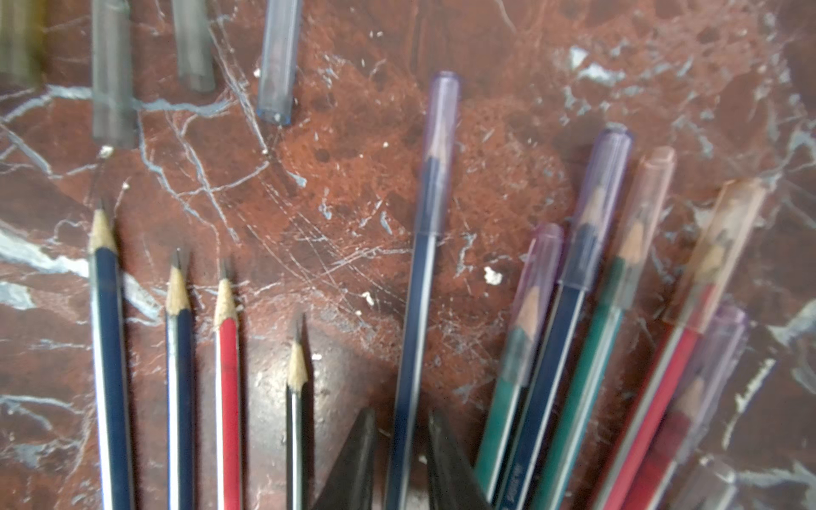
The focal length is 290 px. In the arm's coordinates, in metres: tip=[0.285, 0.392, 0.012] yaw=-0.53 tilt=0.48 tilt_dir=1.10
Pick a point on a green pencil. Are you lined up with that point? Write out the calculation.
Green pencil: pixel (644, 204)
Spot straight below the gripper: (401, 420)
Error right in the picture ≈ 0.074 m
Error up in the picture ≈ 0.065 m
Picture right, in the arm's axes = (cos(yaw), sin(yaw)) = (cos(-0.53), sin(-0.53)) = (0.863, -0.506)
Picture up, in the arm's axes = (-sin(yaw), cos(yaw)) = (0.506, 0.863)
Move = error right × picture right + error up × picture up = 0.074 × (0.863, -0.506) + 0.065 × (0.506, 0.863) = (0.097, 0.019) m
Target = tip + move = (0.285, 0.392) + (0.097, 0.019) = (0.382, 0.411) m
Length of the move = √(0.097² + 0.019²) = 0.099 m
Lined up (within 0.02 m)? 0.099 ≥ 0.02, so no
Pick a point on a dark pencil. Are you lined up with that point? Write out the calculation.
Dark pencil: pixel (103, 262)
Spot straight below the gripper: (401, 420)
Error right in the picture ≈ -0.098 m
Error up in the picture ≈ 0.048 m
Picture right, in the arm's axes = (cos(yaw), sin(yaw)) = (cos(-0.53), sin(-0.53)) = (0.863, -0.506)
Picture up, in the arm's axes = (-sin(yaw), cos(yaw)) = (0.506, 0.863)
Move = error right × picture right + error up × picture up = -0.098 × (0.863, -0.506) + 0.048 × (0.506, 0.863) = (-0.060, 0.091) m
Target = tip + move = (0.285, 0.392) + (-0.060, 0.091) = (0.225, 0.483) m
Length of the move = √((-0.060)² + 0.091²) = 0.109 m
Lined up (within 0.02 m)? 0.109 ≥ 0.02, so no
